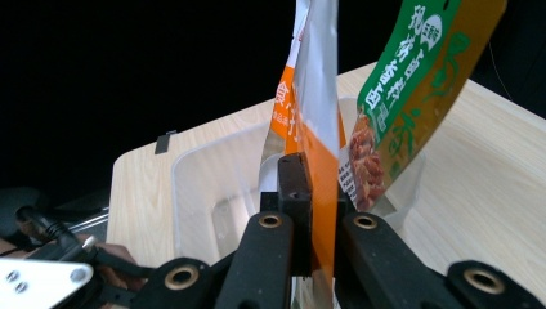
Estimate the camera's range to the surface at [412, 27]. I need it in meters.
About 0.234 meters from the camera.
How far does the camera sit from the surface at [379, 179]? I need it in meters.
It's about 0.241 meters away.
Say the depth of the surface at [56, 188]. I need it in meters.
Depth: 1.048 meters.
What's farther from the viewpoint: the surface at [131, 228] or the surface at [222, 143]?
The surface at [131, 228] is the farther one.
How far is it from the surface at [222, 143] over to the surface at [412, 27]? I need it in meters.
Roughly 0.219 meters.
